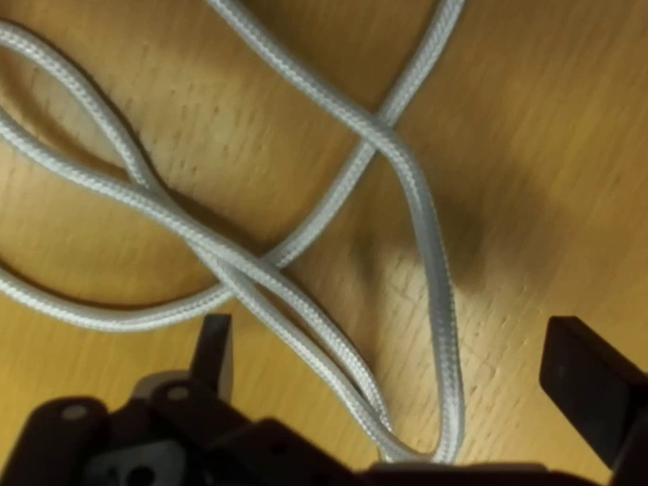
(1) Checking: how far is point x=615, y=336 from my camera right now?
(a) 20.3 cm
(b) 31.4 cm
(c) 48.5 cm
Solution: (a) 20.3 cm
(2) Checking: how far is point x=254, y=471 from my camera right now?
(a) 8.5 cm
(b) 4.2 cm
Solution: (a) 8.5 cm
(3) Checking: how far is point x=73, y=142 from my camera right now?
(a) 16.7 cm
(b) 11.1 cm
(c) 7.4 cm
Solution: (a) 16.7 cm
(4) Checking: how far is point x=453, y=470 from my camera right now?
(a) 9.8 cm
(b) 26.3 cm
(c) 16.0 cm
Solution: (a) 9.8 cm
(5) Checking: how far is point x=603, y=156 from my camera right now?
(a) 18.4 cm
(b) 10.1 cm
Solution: (a) 18.4 cm
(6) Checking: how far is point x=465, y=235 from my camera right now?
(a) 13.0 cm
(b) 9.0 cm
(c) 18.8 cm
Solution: (c) 18.8 cm
